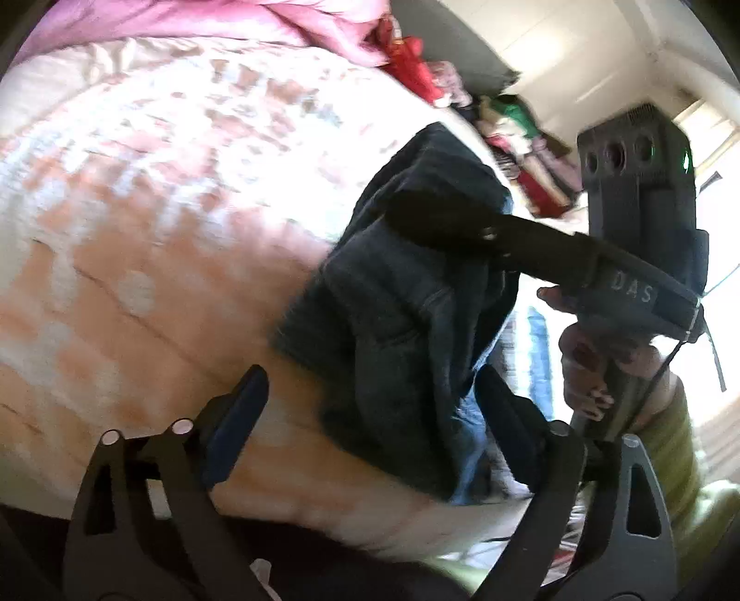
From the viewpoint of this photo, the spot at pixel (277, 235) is 6.0 in away.
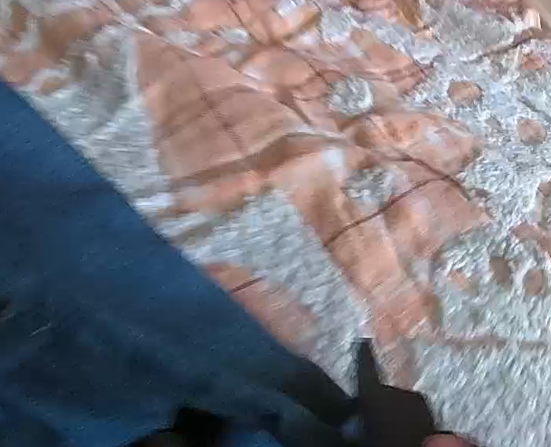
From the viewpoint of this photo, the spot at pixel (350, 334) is 6.6 in away.
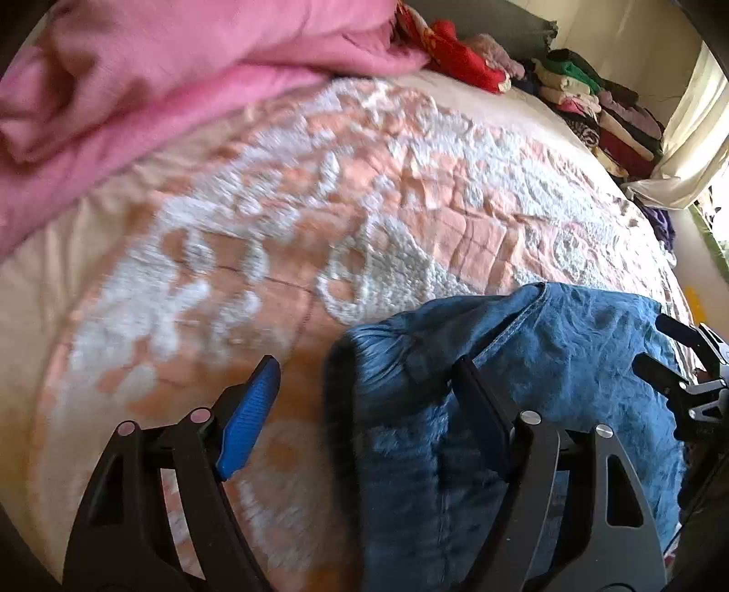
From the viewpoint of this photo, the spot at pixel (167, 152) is 8.5 in away.
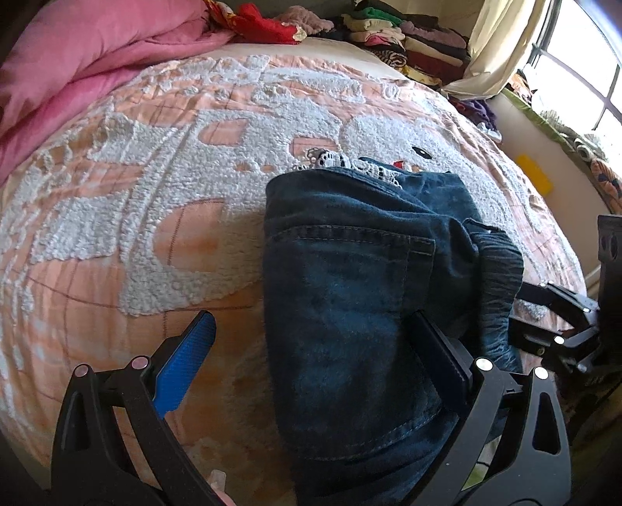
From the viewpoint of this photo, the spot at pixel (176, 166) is 6.8 in away.
